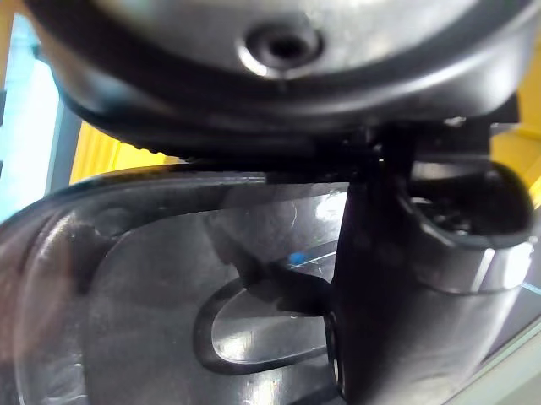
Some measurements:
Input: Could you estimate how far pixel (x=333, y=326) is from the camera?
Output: Approx. 9.1 cm
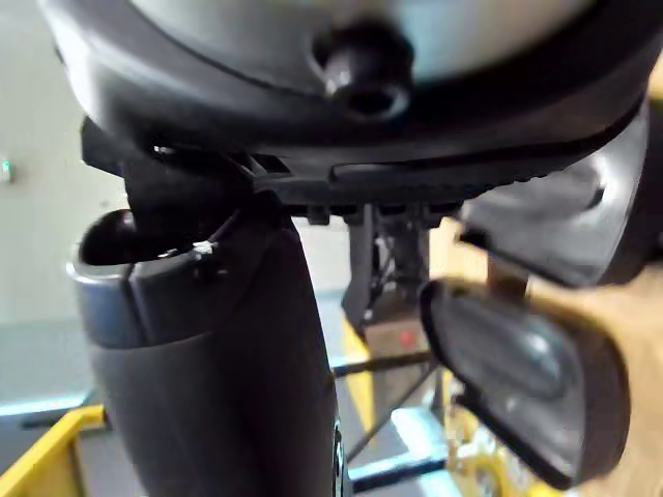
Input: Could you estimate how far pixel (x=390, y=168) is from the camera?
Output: Approx. 6.2 cm
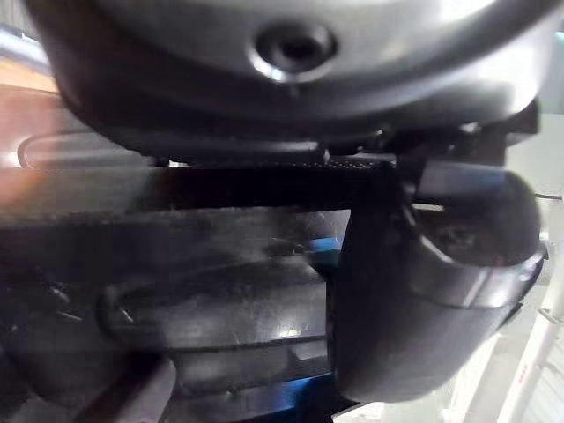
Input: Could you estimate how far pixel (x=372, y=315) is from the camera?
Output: Approx. 7.9 cm
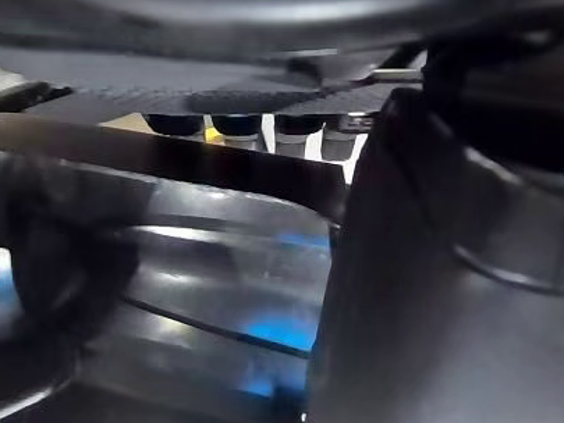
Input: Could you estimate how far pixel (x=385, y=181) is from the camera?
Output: Approx. 5.7 cm
